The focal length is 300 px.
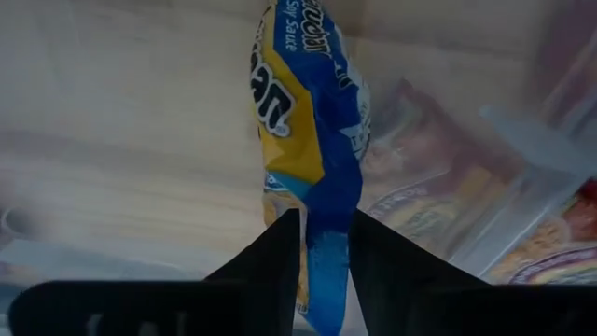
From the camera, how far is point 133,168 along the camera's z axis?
25.4 centimetres

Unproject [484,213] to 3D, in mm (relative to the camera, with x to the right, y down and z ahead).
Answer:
(150, 34, 244)

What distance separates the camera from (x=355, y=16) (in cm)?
16.9

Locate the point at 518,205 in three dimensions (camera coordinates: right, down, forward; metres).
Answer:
(0.172, 0.027, 0.237)

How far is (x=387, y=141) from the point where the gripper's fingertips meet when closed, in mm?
124

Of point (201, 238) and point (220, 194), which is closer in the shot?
point (220, 194)

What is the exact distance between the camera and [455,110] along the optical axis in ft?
0.643

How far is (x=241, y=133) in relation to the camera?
222mm

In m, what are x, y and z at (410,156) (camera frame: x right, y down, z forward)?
(0.080, -0.011, 0.220)

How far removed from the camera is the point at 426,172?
0.227 meters

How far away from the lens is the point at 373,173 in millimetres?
232

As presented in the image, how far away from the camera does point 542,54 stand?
171 millimetres

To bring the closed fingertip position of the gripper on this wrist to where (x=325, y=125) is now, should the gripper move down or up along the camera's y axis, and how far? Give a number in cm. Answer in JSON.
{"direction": "up", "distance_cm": 3.4}

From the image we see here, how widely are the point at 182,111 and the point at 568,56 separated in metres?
0.243

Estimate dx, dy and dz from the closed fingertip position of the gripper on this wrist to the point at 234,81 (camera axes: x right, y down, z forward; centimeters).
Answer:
(-5.4, -7.8, 9.0)

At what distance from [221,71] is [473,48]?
15.3 centimetres

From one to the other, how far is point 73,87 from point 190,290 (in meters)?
0.244

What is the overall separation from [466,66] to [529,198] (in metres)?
0.125

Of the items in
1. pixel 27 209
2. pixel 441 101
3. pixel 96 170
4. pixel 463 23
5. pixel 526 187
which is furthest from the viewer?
pixel 27 209

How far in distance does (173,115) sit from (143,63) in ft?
0.127

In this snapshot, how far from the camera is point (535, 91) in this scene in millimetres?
183

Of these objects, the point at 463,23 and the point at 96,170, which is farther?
the point at 96,170

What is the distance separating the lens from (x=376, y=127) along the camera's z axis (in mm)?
209

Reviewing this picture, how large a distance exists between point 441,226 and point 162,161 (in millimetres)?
240

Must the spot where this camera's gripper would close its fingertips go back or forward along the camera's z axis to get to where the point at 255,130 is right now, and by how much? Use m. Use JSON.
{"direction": "forward", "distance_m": 0.110}

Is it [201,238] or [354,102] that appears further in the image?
[201,238]

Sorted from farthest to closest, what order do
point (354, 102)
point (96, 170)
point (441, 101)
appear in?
1. point (96, 170)
2. point (441, 101)
3. point (354, 102)
